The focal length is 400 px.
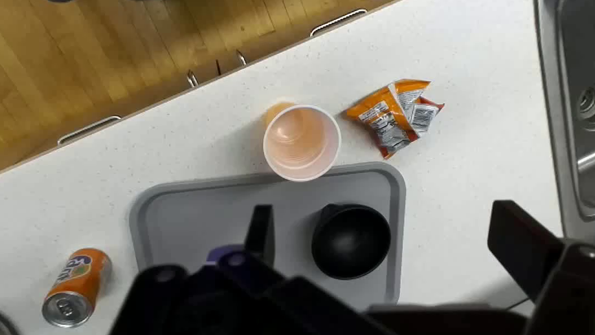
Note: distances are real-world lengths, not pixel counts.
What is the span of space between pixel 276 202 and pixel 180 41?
0.909 meters

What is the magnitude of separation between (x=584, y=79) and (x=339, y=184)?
456 millimetres

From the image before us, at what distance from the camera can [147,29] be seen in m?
1.283

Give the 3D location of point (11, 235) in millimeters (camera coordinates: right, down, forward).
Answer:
(-386, 92, 550)

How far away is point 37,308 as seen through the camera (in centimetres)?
59.1

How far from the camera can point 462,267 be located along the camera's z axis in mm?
729

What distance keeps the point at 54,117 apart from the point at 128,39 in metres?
0.352

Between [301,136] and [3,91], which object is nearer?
[301,136]

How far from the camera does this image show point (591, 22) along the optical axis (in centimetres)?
62.8

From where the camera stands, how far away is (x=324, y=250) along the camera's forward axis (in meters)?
0.618

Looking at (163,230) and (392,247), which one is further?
(392,247)

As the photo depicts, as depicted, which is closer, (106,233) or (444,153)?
(106,233)

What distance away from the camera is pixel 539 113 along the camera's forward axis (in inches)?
25.77

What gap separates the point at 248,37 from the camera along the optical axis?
135.4 cm

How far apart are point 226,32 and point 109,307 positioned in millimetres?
976

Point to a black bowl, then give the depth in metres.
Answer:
[351, 241], 0.635 metres

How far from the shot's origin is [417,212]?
670 mm

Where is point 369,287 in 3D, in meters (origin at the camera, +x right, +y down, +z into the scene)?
(0.127, 0.210, 0.698)
